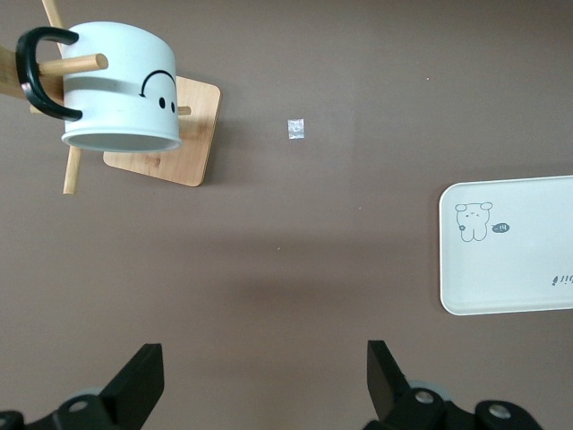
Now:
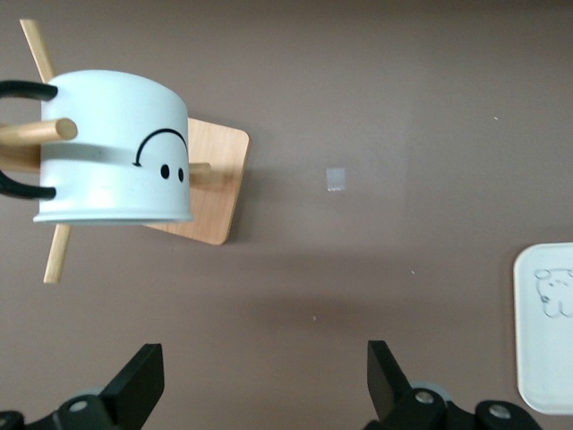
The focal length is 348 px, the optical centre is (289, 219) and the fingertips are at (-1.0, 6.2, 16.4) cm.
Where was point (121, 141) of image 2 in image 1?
[129, 77]
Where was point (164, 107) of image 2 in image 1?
[160, 53]
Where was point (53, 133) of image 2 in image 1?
[93, 63]
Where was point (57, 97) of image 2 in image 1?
[78, 41]
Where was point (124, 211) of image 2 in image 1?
[134, 129]
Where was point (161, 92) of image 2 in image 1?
[158, 42]
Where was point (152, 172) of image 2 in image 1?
[153, 102]
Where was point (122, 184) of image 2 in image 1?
[132, 109]
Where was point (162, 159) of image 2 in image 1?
[160, 93]
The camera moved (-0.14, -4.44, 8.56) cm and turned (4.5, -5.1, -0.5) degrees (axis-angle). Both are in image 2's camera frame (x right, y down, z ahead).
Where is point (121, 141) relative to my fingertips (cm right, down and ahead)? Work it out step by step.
Match in image 1: (129, 77)
Lens distortion: small
Corrected for the turn = (129, 77) rotated by (-4.5, 5.1, 0.5) degrees = (170, 111)
Parallax in x = 170 - 121 = 49 px
Pixels from centre = 170 - 289 = -119 px
Depth = (focal length × move right - pixels from centre × move ahead) / parallax = (348 × (-0.14) - (-119) × 8.56) / 49 = (-48.72 - (-1018.64)) / 49 = 969.92 / 49 = 19.8 cm
Right of the camera = (x - centre x) × depth / focal length = (121 - 289) × 19.8 / 348 = -9.6 cm
Down from the camera = (y - centre y) × depth / focal length = (141 - 219) × 19.8 / 348 = -4.4 cm
From the fingertips = (right, down, depth) - fingertips = (-9.6, -4.4, 19.8) - (-1.0, 6.2, 16.4) = (-8.6, -10.6, 3.4) cm
Would the fingertips close on that exact spot? no
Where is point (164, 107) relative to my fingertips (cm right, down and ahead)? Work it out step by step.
Match in image 1: (160, 53)
Lens distortion: small
Corrected for the turn = (160, 53) rotated by (-4.5, 5.1, 0.5) degrees = (199, 88)
Parallax in x = 199 - 164 = 35 px
Pixels from centre = 199 - 289 = -90 px
Depth = (focal length × move right - pixels from centre × move ahead) / parallax = (348 × (-0.14) - (-90) × 8.56) / 35 = (-48.72 - (-770.4)) / 35 = 721.68 / 35 = 20.6 cm
Right of the camera = (x - centre x) × depth / focal length = (164 - 289) × 20.6 / 348 = -7.4 cm
Down from the camera = (y - centre y) × depth / focal length = (107 - 219) × 20.6 / 348 = -6.6 cm
From the fingertips = (right, down, depth) - fingertips = (-7.4, -6.6, 20.6) - (-1.0, 6.2, 16.4) = (-6.4, -12.8, 4.2) cm
Would the fingertips close on that exact spot? no
